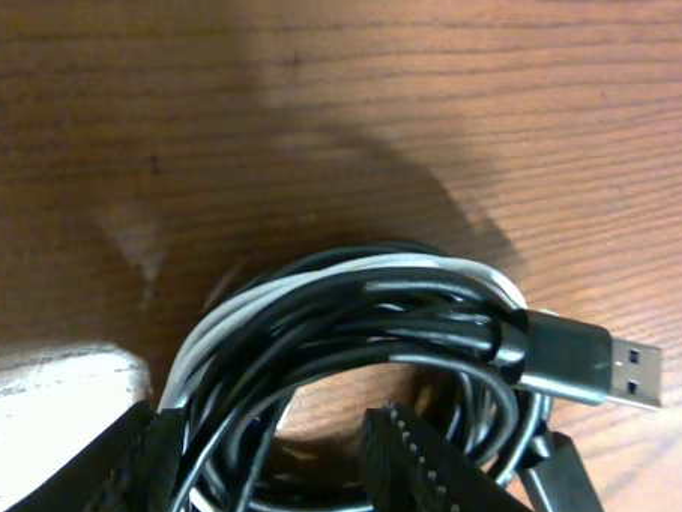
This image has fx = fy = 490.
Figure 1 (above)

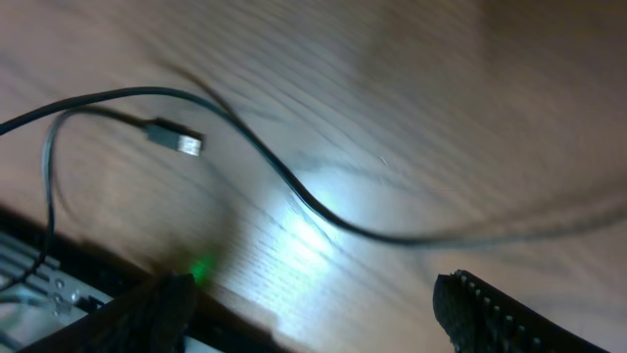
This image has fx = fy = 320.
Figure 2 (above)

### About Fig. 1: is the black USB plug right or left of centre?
right

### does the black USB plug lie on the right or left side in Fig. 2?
left

